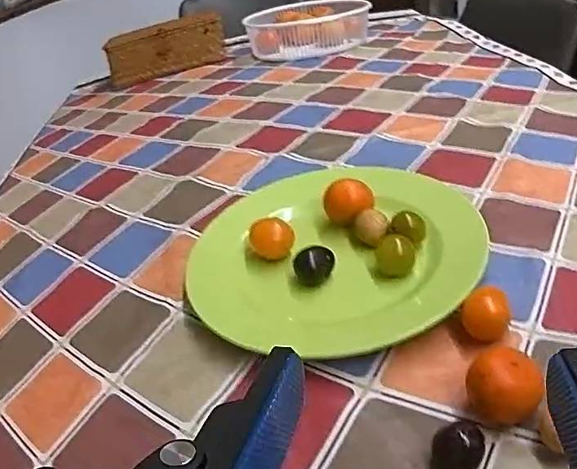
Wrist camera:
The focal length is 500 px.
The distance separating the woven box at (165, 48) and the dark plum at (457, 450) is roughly 95.5 cm.
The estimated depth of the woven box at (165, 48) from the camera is 96.1 cm.
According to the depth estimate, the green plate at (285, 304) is 33.5 cm from the camera.
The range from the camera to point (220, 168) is 54.3 cm.
